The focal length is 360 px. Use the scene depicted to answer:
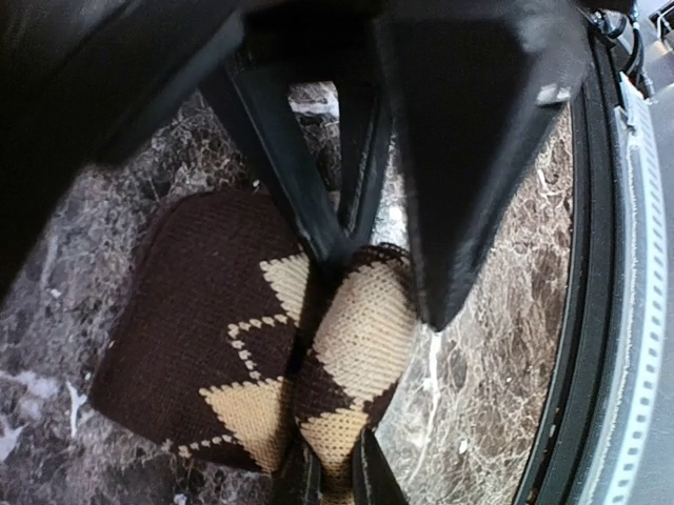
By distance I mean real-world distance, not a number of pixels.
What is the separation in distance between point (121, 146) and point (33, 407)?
11.3 centimetres

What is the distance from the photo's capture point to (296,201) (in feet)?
0.291

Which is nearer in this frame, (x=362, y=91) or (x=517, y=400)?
(x=362, y=91)

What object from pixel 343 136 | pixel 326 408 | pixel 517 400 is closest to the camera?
pixel 326 408

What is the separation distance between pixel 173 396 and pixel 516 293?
13.6 centimetres

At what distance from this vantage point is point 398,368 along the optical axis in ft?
0.296

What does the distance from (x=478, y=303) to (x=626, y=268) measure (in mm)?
127

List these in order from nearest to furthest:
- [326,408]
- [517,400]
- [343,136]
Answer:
[326,408]
[343,136]
[517,400]

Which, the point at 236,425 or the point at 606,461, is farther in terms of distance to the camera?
the point at 606,461

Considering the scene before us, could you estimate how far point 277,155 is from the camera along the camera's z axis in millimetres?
80

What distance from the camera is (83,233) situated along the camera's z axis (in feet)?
0.326

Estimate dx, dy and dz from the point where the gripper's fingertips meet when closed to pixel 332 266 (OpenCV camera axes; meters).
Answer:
(-0.001, -0.048, 0.013)

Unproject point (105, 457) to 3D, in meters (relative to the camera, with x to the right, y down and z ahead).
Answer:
(-0.071, 0.065, 0.088)

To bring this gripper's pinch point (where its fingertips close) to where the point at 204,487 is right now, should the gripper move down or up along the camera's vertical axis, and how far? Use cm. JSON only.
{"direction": "down", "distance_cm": 2.3}

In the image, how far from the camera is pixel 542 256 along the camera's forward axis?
150mm

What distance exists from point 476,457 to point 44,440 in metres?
0.160

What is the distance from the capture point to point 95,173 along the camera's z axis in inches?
4.08

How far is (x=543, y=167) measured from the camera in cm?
16.2

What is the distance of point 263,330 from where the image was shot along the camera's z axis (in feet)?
0.305

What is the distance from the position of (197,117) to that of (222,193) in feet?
0.112

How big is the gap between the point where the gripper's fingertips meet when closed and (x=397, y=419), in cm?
3.5

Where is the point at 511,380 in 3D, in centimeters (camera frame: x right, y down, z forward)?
(7.7, 5.3, 13.3)

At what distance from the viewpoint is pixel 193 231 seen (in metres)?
0.100

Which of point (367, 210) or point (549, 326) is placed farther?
point (549, 326)

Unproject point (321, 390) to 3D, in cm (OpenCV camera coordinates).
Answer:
(-0.2, 3.3, 8.2)

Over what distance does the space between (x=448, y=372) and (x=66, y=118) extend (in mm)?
134

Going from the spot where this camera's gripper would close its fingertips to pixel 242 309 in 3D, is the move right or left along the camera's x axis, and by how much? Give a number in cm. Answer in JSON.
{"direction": "left", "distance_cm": 2.5}
